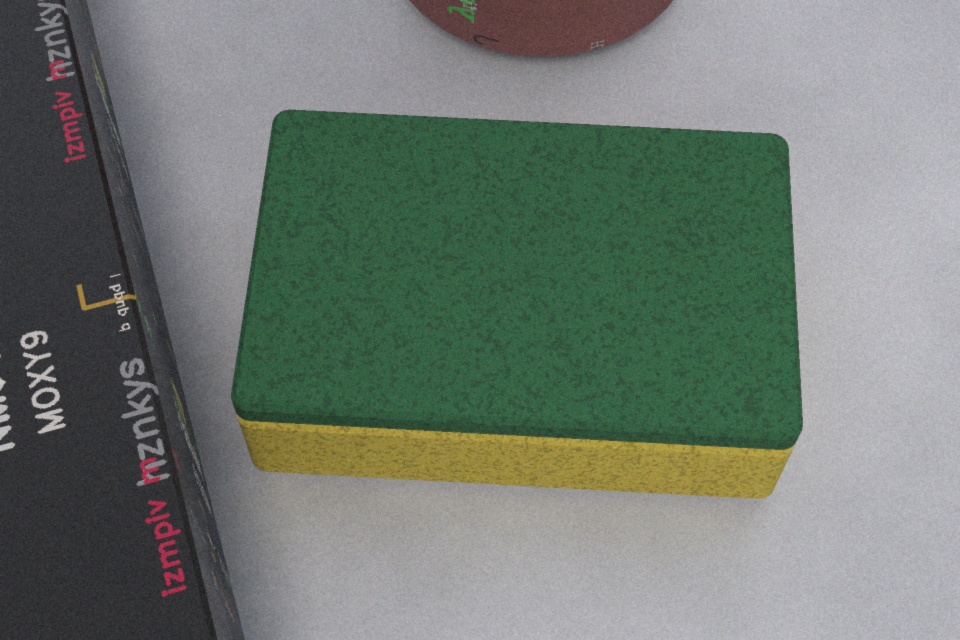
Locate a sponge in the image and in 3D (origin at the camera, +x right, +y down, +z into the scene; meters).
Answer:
[522,305], at (0.007, -0.002, 0.252)

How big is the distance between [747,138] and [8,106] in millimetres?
128

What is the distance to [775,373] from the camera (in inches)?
9.69

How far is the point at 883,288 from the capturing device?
287 millimetres

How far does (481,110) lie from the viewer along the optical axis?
12.09 inches

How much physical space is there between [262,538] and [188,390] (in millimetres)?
33

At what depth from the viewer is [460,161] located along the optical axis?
0.266m

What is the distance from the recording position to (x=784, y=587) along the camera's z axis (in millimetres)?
258

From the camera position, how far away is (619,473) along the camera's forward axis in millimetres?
257

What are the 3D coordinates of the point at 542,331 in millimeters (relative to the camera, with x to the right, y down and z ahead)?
(11, 2, 250)

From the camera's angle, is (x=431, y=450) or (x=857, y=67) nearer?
(x=431, y=450)

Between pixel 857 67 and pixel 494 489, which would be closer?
pixel 494 489

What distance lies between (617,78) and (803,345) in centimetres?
7.1

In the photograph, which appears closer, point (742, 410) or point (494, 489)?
point (742, 410)

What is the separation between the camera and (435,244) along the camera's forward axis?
0.846ft

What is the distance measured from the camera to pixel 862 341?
11.09 inches

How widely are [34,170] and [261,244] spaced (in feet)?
0.143

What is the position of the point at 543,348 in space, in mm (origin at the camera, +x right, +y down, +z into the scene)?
(11, 5, 248)
